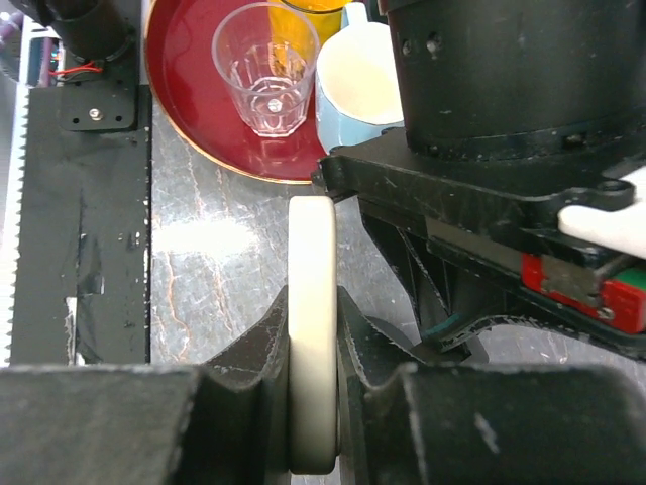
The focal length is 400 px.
Q1. Let me check the distance from the point at [222, 148] to the round red tray located at [193, 111]. No need to be exact.
A1. Around 50 mm

Q2. Let me check the distance from the point at [423, 54] to the point at [309, 344]. No need to be exact.
A2. Around 70 mm

Q3. Let me check the distance from the point at [348, 189] to the point at [50, 226]. No need to be exact.
A3. Around 348 mm

